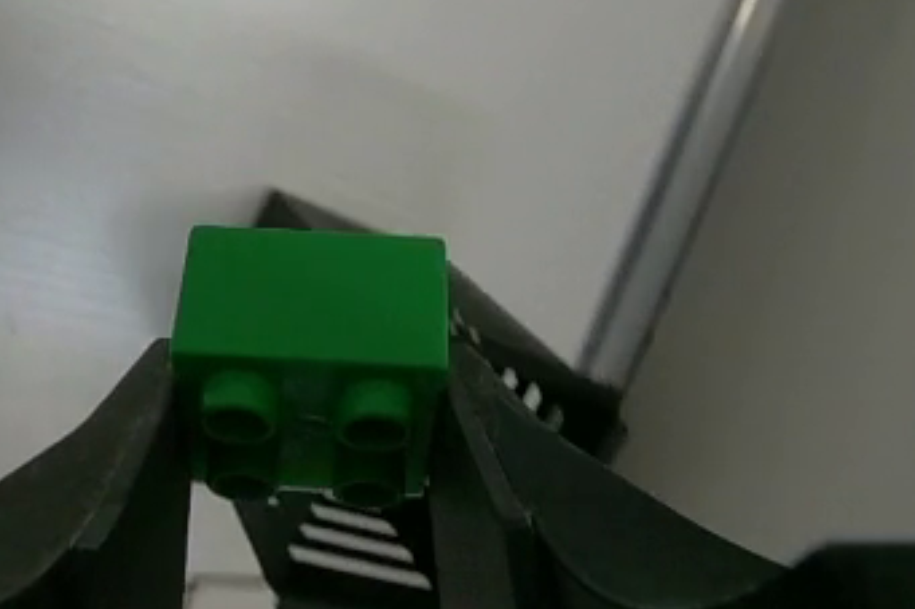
Question: In the real world, how wide is the green brick?
Answer: My estimate is 1.3 inches.

